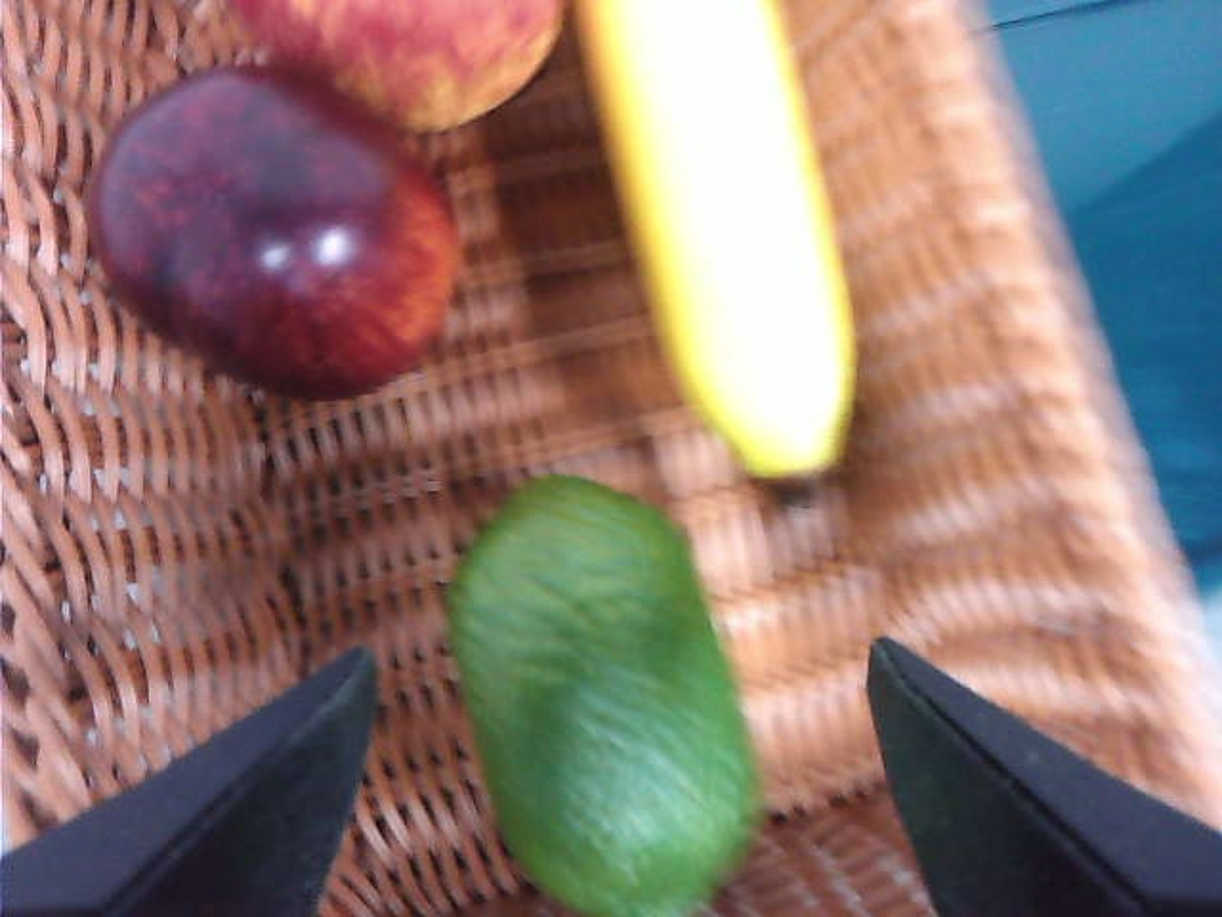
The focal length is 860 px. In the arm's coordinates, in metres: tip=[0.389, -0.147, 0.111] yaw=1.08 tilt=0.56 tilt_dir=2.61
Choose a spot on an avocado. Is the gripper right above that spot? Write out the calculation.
Avocado: at (602, 703)
Where the gripper would land: (628, 662)
Error right in the picture ≈ -0.004 m
Error up in the picture ≈ -0.007 m
Picture right, in the arm's axes = (cos(yaw), sin(yaw)) = (cos(1.08), sin(1.08)) = (0.471, 0.882)
Picture up, in the arm's axes = (-sin(yaw), cos(yaw)) = (-0.882, 0.471)
Move = error right * picture right + error up * picture up = -0.004 * (0.471, 0.882) + (-0.007) * (-0.882, 0.471) = (0.004, -0.007) m
Goal = tip + move = (0.389, -0.147) + (0.004, -0.007) = (0.393, -0.154) m
Distance to move = sqrt(0.004^2 + (-0.007)^2) = 0.008 m
Lined up (within 0.02 m)? 0.008 < 0.02, so yes
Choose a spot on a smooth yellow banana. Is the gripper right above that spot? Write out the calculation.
Smooth yellow banana: at (728, 228)
Where the gripper would land: (628, 662)
Error right in the picture ≈ 0.021 m
Error up in the picture ≈ 0.084 m
Picture right, in the arm's axes = (cos(yaw), sin(yaw)) = (cos(1.08), sin(1.08)) = (0.471, 0.882)
Picture up, in the arm's axes = (-sin(yaw), cos(yaw)) = (-0.882, 0.471)
Move = error right * picture right + error up * picture up = 0.021 * (0.471, 0.882) + 0.084 * (-0.882, 0.471) = (-0.064, 0.058) m
Goal = tip + move = (0.389, -0.147) + (-0.064, 0.058) = (0.325, -0.089) m
Distance to move = sqrt((-0.064)^2 + 0.058^2) = 0.086 m
Lined up (within 0.02 m)? 0.086 >= 0.02, so no
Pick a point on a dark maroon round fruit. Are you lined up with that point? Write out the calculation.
Dark maroon round fruit: at (275, 228)
Where the gripper would land: (628, 662)
Error right in the picture ≈ -0.061 m
Error up in the picture ≈ 0.074 m
Picture right, in the arm's axes = (cos(yaw), sin(yaw)) = (cos(1.08), sin(1.08)) = (0.471, 0.882)
Picture up, in the arm's axes = (-sin(yaw), cos(yaw)) = (-0.882, 0.471)
Move = error right * picture right + error up * picture up = -0.061 * (0.471, 0.882) + 0.074 * (-0.882, 0.471) = (-0.094, -0.019) m
Goal = tip + move = (0.389, -0.147) + (-0.094, -0.019) = (0.295, -0.166) m
Distance to move = sqrt((-0.094)^2 + (-0.019)^2) = 0.096 m
Lined up (within 0.02 m)? 0.096 >= 0.02, so no
